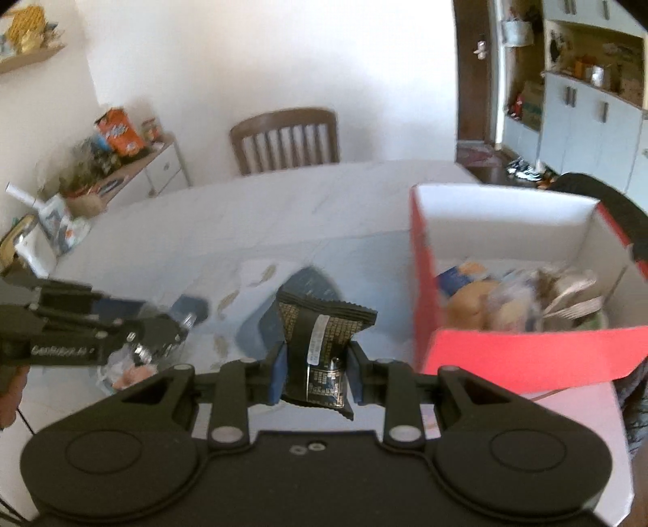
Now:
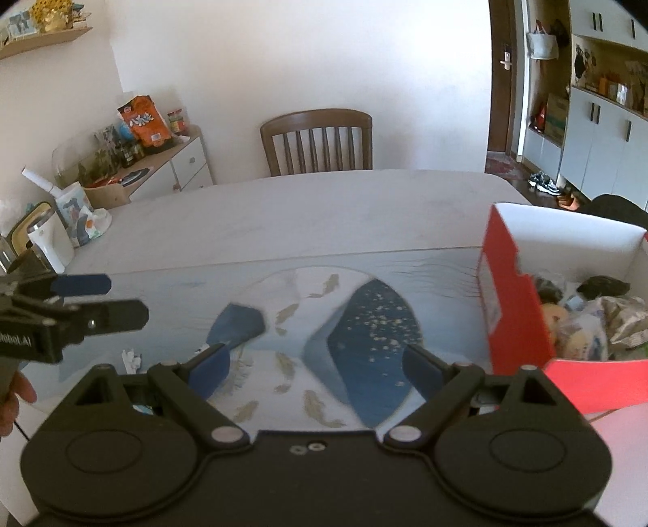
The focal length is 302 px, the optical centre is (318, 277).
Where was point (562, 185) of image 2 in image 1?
[542, 170]
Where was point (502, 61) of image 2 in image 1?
[476, 51]
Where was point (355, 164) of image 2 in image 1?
[324, 160]
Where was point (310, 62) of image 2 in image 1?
[274, 64]
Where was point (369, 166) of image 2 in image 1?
[337, 161]
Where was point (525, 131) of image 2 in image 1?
[503, 120]
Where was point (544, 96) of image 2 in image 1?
[520, 83]
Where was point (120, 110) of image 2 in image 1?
[97, 122]
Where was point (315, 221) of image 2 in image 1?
[263, 217]
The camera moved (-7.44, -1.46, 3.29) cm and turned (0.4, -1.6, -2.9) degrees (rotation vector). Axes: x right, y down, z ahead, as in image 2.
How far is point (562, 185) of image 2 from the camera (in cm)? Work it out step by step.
Match in image 1: (542, 170)
Lens distortion: too large to triangulate
Estimated depth ≈ 187.9 cm
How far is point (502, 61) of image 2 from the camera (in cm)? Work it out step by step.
Match in image 1: (476, 51)
Lens distortion: too large to triangulate
Estimated depth ≈ 192.9 cm
